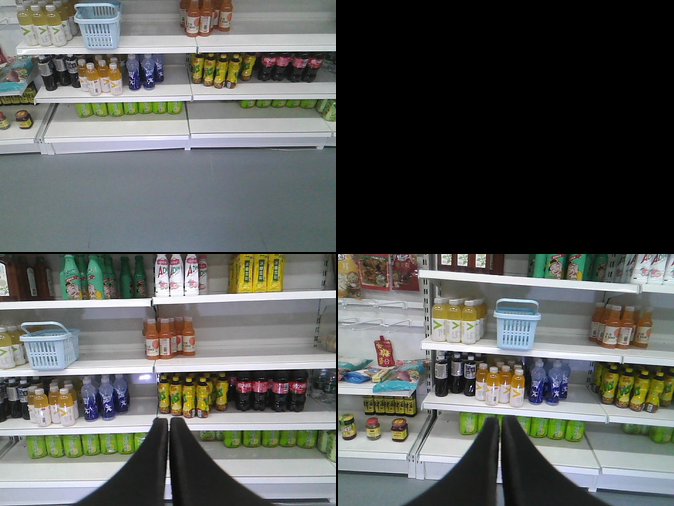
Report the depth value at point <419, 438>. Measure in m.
1.39 metres
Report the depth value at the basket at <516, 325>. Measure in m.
1.06 metres
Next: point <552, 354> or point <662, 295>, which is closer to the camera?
Point <552, 354>
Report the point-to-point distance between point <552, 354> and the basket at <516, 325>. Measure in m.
0.21 metres
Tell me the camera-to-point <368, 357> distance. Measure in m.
1.52 metres
